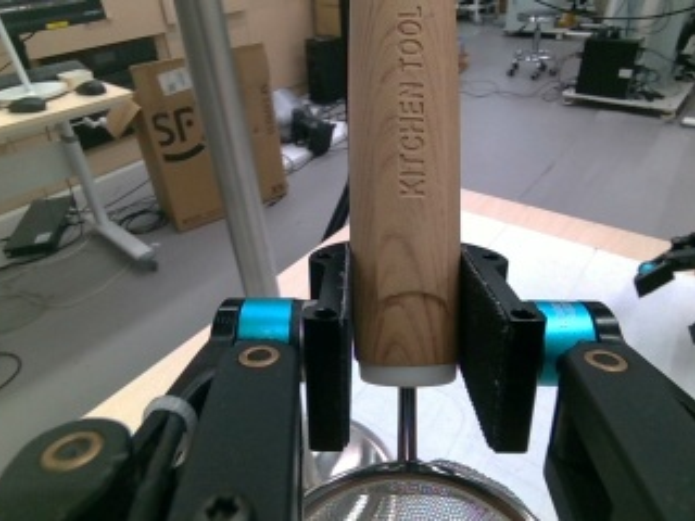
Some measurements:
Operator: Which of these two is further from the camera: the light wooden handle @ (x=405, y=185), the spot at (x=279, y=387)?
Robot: Farther: the light wooden handle @ (x=405, y=185)
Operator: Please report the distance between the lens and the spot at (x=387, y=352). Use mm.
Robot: Somewhere near 94 mm.
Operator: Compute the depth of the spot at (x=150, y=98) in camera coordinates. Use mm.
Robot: The depth is 1678 mm.
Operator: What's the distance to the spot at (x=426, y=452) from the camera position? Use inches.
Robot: The spot at (x=426, y=452) sits about 15.8 in away.
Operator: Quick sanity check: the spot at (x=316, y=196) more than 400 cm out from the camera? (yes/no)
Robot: no
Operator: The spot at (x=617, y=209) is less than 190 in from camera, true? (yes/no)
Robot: yes
